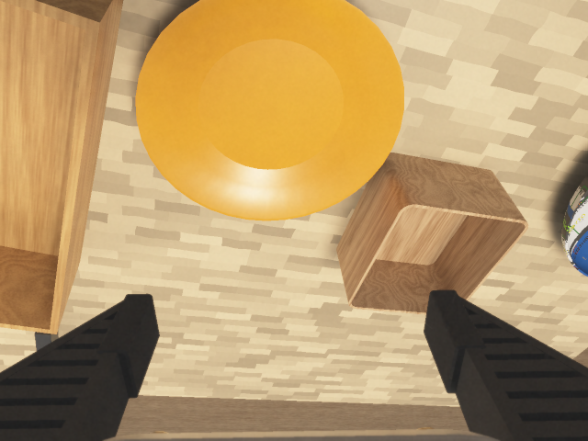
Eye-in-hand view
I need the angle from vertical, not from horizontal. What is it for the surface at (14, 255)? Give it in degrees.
0°
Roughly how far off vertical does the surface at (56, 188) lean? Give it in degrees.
90°
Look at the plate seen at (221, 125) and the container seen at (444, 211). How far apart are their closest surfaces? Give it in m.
0.01 metres
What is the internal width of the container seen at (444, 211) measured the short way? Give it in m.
0.12 metres
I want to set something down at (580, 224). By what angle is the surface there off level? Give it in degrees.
19°
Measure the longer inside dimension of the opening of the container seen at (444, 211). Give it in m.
0.13 metres
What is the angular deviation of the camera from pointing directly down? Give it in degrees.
44°
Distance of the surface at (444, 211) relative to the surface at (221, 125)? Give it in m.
0.24 metres
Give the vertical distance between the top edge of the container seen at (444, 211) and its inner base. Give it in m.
0.07 metres
